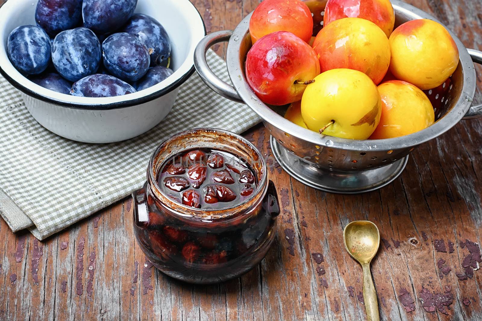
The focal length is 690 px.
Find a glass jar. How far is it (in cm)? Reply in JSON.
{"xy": [205, 228], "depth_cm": 43.1}
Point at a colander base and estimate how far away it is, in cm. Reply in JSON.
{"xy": [335, 175], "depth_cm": 53.5}
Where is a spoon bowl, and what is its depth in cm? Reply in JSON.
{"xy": [362, 240], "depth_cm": 50.0}
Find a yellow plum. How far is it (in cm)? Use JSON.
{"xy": [342, 104], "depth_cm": 44.6}
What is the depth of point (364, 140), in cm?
45.3
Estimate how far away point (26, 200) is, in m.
0.509
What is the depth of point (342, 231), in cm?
50.9
